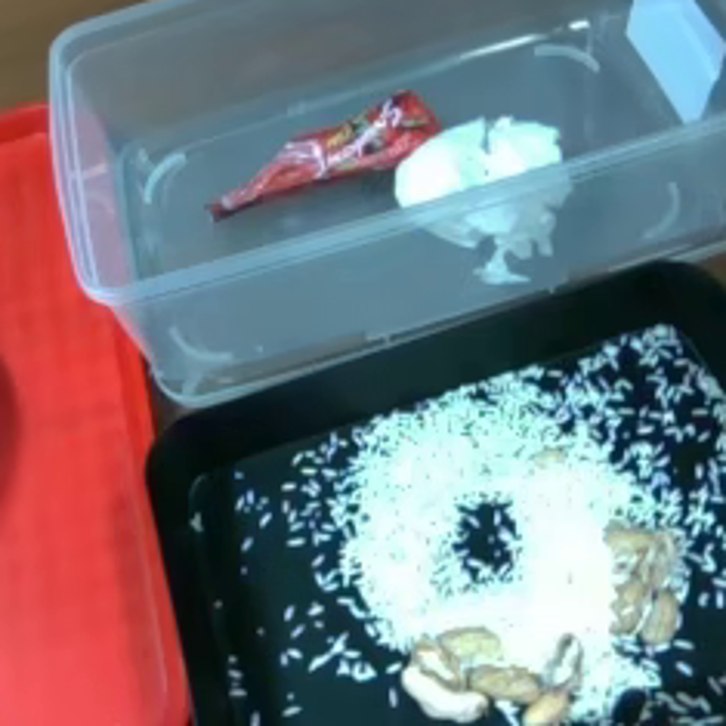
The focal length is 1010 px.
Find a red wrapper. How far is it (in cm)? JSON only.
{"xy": [369, 143], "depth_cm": 55.2}
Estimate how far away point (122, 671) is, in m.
0.429
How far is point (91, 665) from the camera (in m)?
0.433
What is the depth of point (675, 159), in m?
0.433
